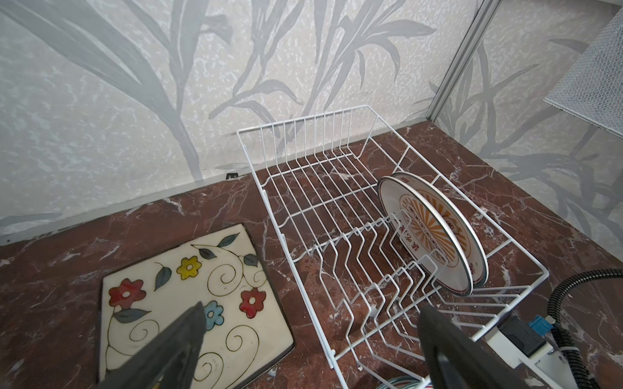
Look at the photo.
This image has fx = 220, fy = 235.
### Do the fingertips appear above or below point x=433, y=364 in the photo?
above

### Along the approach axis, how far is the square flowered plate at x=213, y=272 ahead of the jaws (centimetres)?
19.6 centimetres

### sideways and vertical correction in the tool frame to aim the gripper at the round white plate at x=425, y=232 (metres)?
right by 0.172 metres; down by 0.104 metres

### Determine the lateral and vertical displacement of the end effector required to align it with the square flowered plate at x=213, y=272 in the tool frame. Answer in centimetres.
left by 15.0 centimetres; down by 17.0 centimetres

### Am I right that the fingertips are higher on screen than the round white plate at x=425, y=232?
no

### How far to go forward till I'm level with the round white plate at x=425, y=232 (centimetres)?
20.0 centimetres

